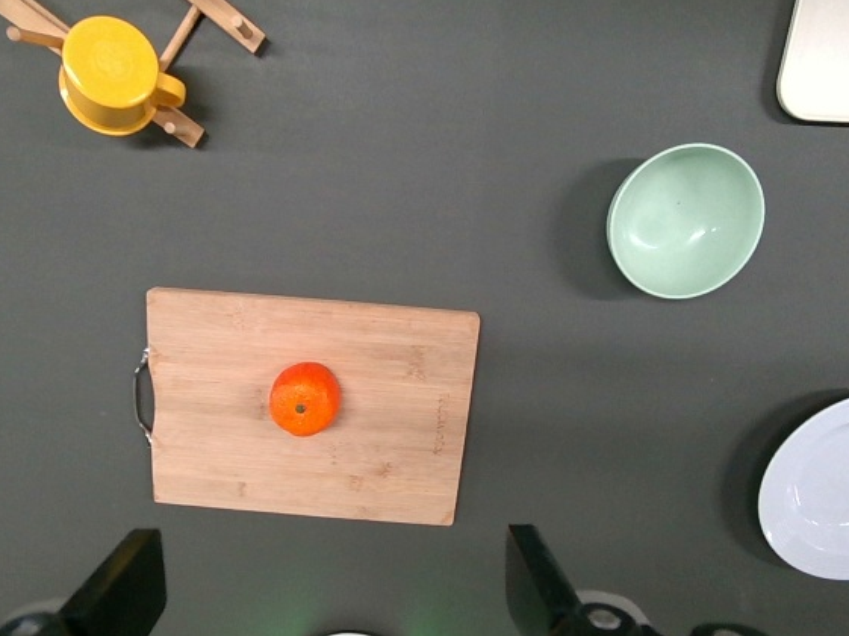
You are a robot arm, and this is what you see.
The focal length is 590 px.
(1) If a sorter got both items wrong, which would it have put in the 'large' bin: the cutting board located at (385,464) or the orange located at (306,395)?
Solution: the orange
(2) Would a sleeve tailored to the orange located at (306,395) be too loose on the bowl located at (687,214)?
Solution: no
